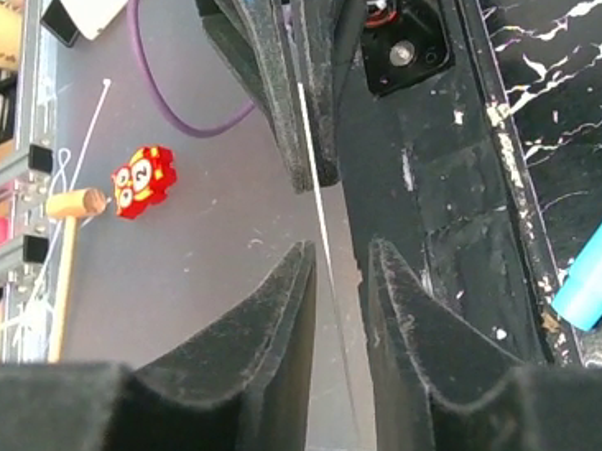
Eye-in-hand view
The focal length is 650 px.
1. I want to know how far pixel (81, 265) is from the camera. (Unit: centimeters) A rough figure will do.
68 cm
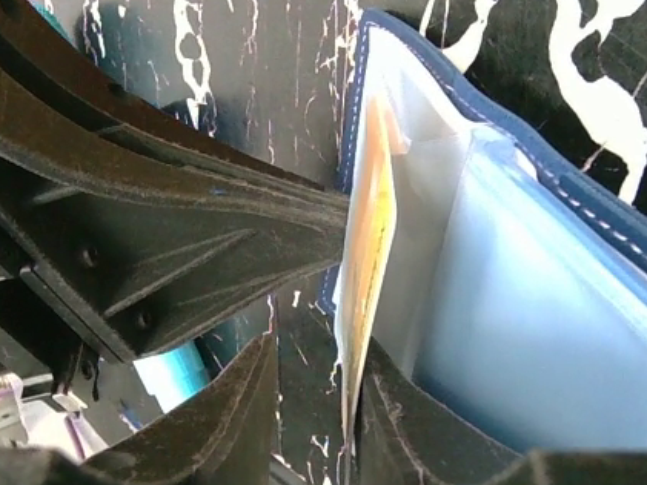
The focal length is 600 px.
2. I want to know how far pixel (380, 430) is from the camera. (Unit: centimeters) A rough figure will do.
9 cm
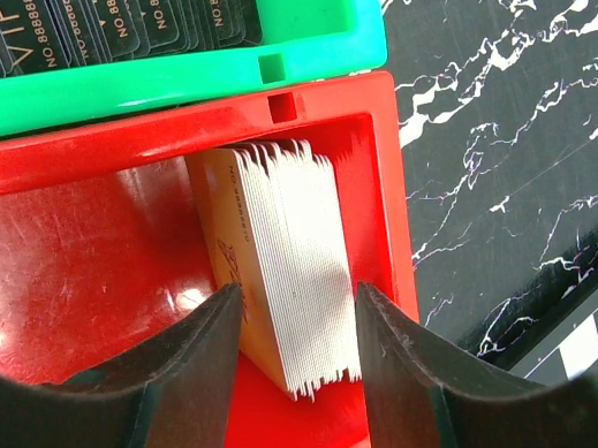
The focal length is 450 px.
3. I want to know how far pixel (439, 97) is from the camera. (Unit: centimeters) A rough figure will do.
23 cm
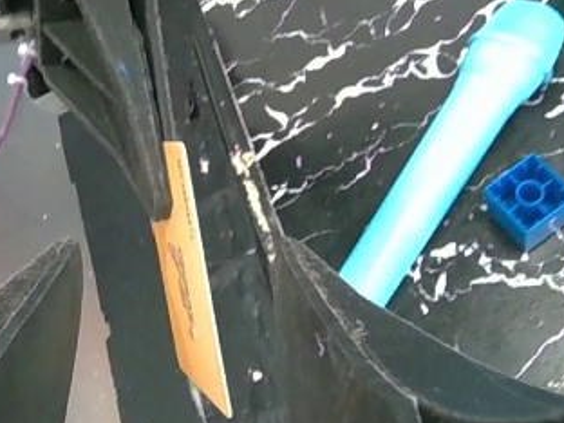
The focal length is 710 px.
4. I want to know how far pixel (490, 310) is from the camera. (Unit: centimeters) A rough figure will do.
42 cm
